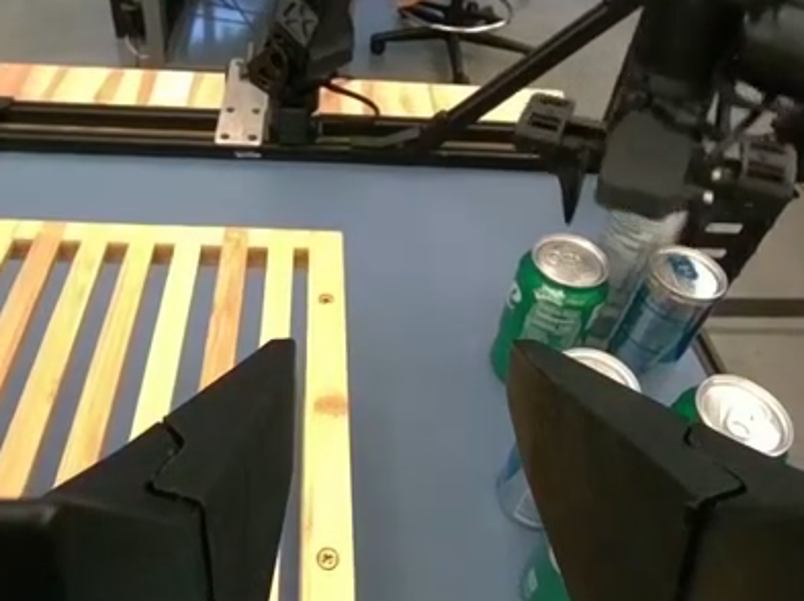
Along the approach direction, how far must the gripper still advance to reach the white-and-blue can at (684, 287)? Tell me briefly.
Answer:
About 0.318 meters along the axis.
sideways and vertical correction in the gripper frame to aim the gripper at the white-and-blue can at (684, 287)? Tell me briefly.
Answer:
Move the gripper 0.222 meters right and 0.119 meters down.
